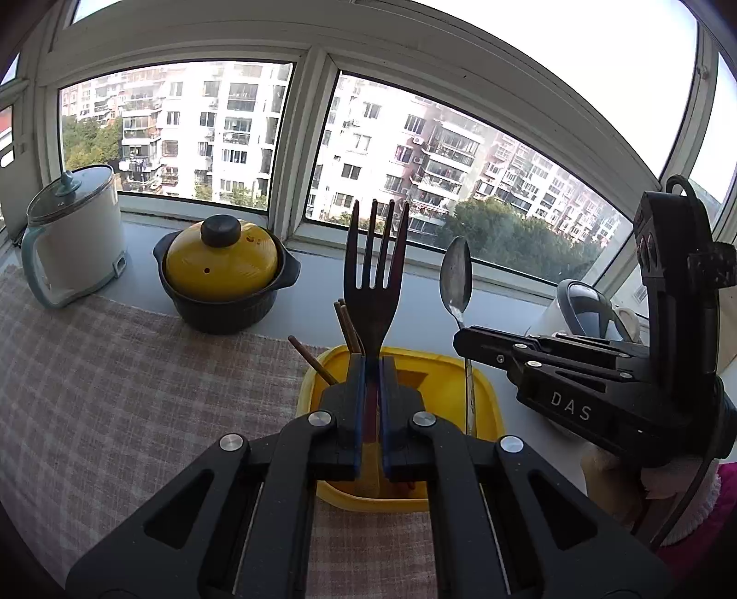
Input: For this image, is the spot at pixel <312, 248> less than 20 cm away from the camera?
Output: No.
Input: For this image, is the spot at pixel <541, 128> less than 20 cm away from the camera?
Output: No.
Input: For this image, is the spot at pixel <506, 309> less than 130 cm away from the camera?
Output: Yes.
Input: For this image, is the spot at pixel <285, 223> less than 80 cm away from the camera?
Output: Yes.
